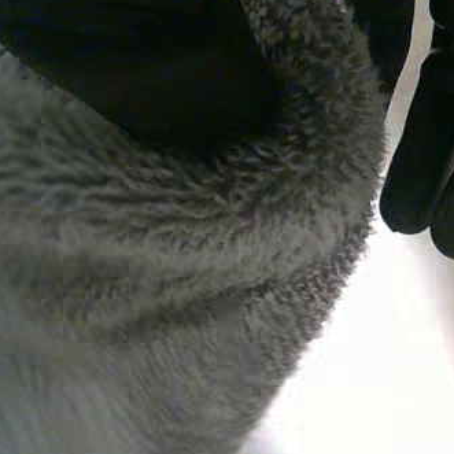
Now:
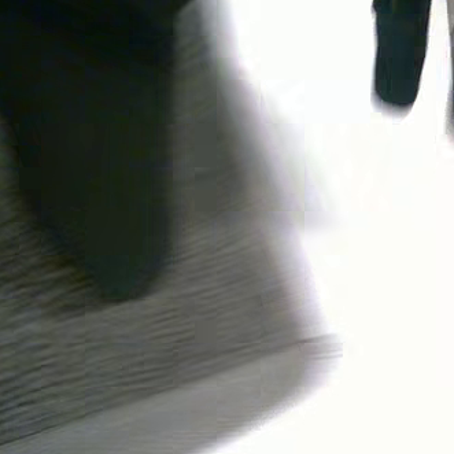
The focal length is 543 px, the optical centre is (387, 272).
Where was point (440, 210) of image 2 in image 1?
[413, 272]
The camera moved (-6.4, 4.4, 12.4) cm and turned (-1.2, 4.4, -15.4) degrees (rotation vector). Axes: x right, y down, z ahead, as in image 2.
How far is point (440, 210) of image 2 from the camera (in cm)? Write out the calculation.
Same point in image 1: (413, 272)
Lens distortion: small
Without the rotation = (413, 272) rotated by (1.2, -4.4, 15.4) degrees = (372, 262)
Parallax in x = 372 - 440 = -68 px
Pixels from centre = 372 - 387 = -15 px
Depth = (focal length * move right - pixels from centre * move ahead) / parallax = (543 * (-6.4) - (-15) * 12.4) / (-68) = (-3475.2 - (-186)) / (-68) = -3289.2 / (-68) = 48.4 cm
